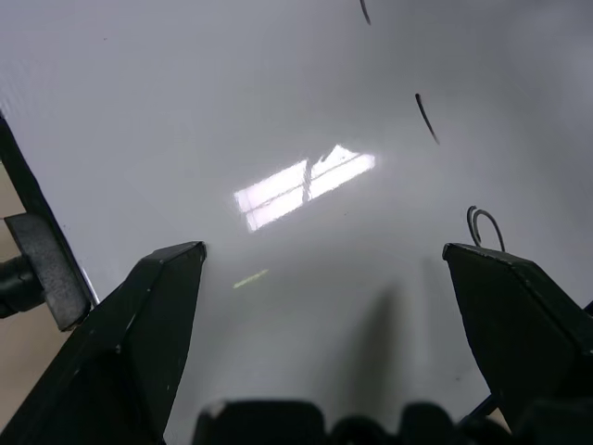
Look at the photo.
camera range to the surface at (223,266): 11.0 cm
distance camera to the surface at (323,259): 12.0 cm
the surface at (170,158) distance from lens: 11.3 cm
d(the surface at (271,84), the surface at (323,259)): 6.5 cm
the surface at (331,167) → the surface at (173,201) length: 5.4 cm
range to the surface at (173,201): 11.0 cm
